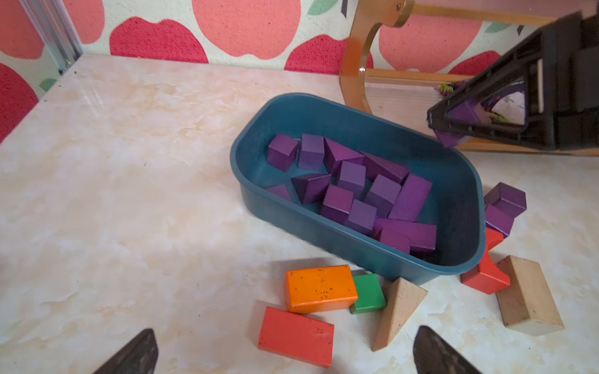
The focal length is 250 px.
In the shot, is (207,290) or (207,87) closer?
(207,290)

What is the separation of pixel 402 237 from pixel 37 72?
60.7 centimetres

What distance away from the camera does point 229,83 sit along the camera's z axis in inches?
17.08

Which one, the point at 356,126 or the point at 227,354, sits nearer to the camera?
the point at 227,354

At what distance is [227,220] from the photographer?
274mm

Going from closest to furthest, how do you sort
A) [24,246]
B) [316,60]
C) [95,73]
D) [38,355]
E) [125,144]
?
1. [38,355]
2. [24,246]
3. [125,144]
4. [95,73]
5. [316,60]

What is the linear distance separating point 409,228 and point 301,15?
0.39m

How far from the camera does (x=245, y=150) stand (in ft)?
0.89

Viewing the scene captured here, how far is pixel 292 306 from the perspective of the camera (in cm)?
20.6

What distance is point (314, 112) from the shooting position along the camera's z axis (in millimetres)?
327

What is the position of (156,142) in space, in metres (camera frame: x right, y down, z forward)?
(-0.192, -0.056, 0.328)

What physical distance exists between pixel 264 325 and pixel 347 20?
48.9 cm

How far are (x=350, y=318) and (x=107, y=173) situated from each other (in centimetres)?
30.8

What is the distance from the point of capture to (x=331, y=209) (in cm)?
27.2

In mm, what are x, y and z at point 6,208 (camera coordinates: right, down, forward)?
(-306, 21, 243)

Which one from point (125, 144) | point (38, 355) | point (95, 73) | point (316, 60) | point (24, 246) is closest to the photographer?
point (38, 355)

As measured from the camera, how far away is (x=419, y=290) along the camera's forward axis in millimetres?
229

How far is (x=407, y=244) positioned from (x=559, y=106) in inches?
5.85

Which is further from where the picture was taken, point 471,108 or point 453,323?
point 453,323

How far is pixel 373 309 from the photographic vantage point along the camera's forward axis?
23.0cm

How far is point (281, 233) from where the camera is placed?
275 millimetres

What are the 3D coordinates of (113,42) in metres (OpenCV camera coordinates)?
(-0.348, -0.251, 0.456)

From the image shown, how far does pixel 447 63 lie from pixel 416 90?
0.12 m
